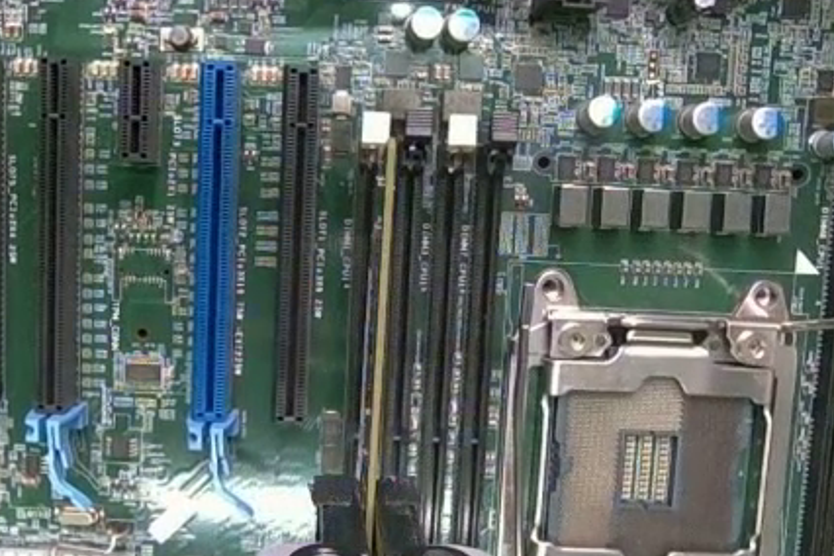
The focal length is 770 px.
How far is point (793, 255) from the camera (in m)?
0.201
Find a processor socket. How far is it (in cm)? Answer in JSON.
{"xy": [664, 408], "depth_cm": 20.2}
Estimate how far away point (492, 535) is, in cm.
20.7
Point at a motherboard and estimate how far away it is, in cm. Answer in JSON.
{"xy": [304, 198], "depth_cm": 19.8}
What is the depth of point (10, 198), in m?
0.202
